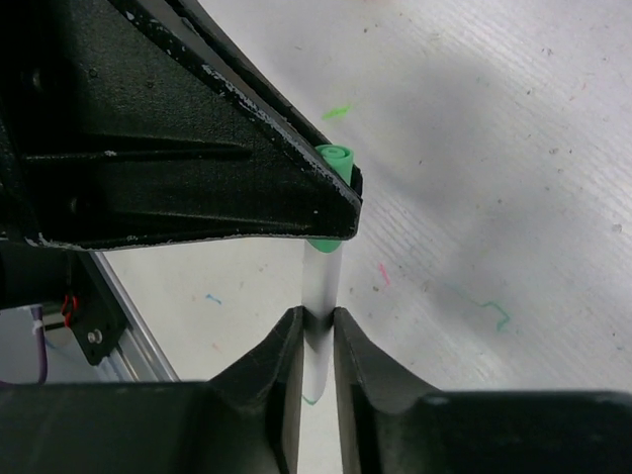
Input: So how far is the spot at pixel <613, 419> from the spot at pixel <442, 252>?
(A) 0.175 m
(B) 0.349 m
(C) 0.087 m
(D) 0.697 m
Output: (A) 0.175 m
Input: Find the distance between the spot at pixel <613, 419> and the camera.
(A) 0.015 m
(B) 0.051 m
(C) 0.034 m
(D) 0.022 m
Output: (C) 0.034 m
Input: I want to know how far the spot at pixel <316, 167> is from the camera.
(A) 0.058 m
(B) 0.101 m
Output: (B) 0.101 m
